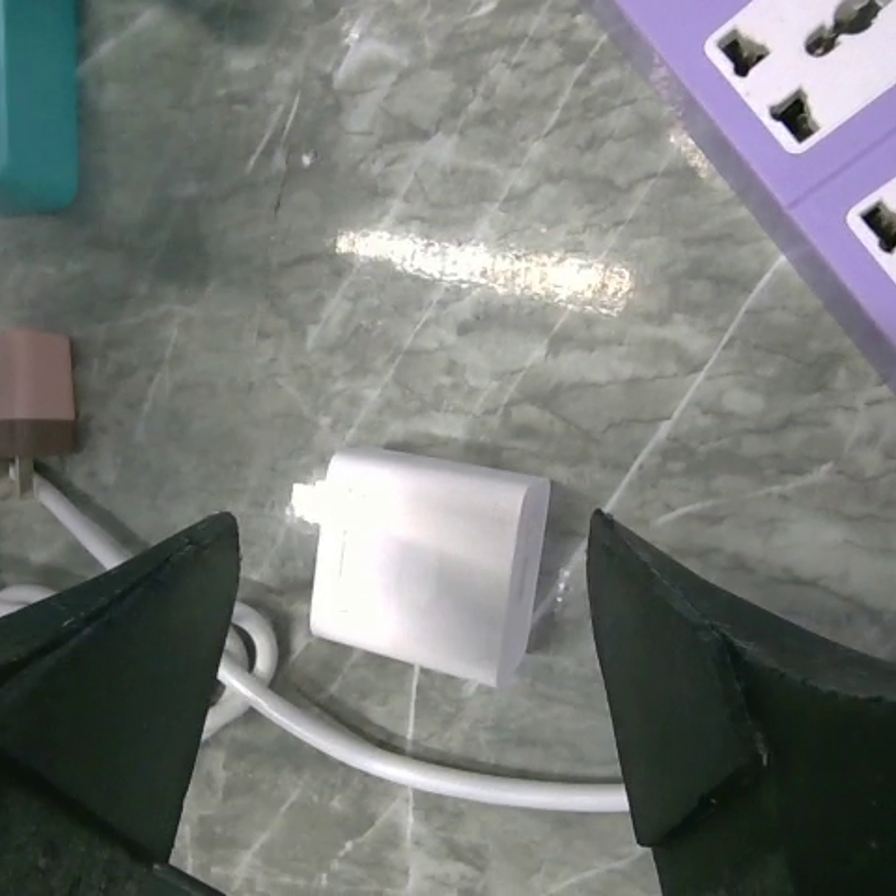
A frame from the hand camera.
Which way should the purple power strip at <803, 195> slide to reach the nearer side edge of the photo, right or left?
right
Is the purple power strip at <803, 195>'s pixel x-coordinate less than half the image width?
no
